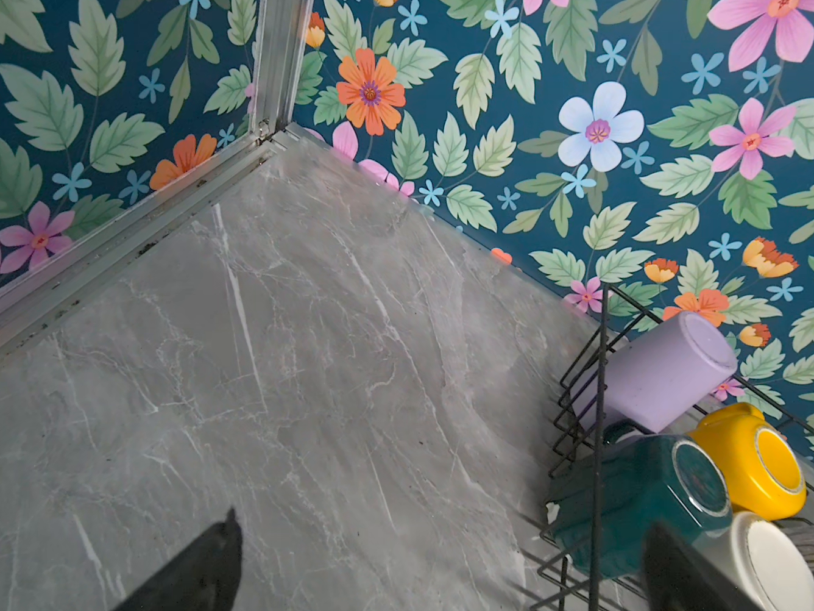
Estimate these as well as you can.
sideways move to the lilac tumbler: right 19.3 centimetres
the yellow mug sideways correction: right 25.4 centimetres
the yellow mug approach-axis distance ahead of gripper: 18.7 centimetres
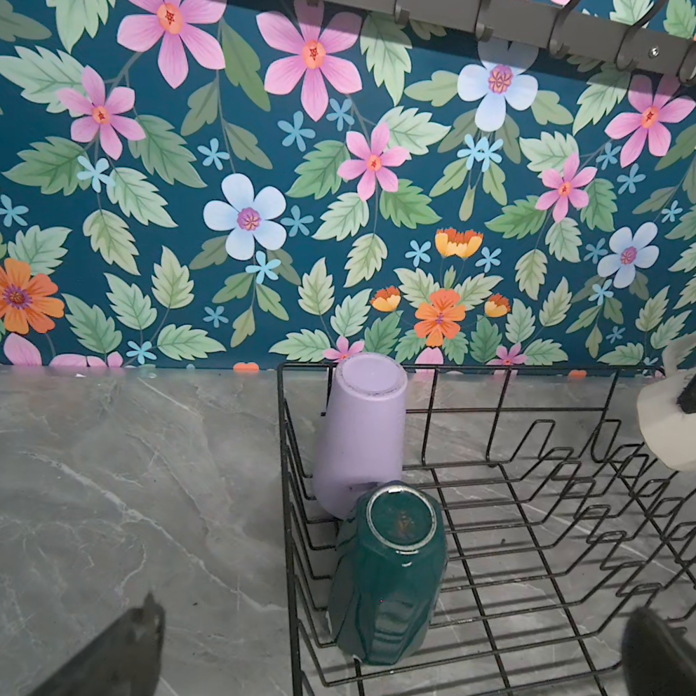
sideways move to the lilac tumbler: left 2.2 centimetres
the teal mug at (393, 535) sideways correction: right 0.4 centimetres
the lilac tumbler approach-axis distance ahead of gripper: 25.8 centimetres
